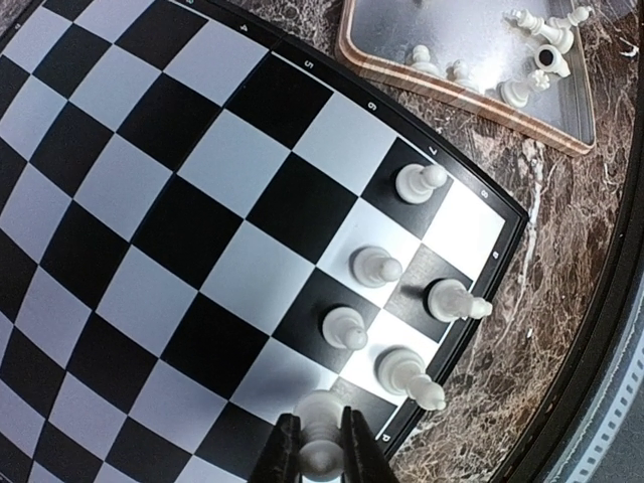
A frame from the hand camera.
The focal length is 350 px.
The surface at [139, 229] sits 11.9 cm from the camera.
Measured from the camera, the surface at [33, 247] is 11.1 cm away.
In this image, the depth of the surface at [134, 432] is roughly 11.6 cm.
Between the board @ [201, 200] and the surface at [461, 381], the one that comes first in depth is the board @ [201, 200].
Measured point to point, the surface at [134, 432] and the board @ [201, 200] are 10.0 cm apart.
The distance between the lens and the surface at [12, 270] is 10.8 cm.
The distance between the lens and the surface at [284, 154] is 12.8 cm.
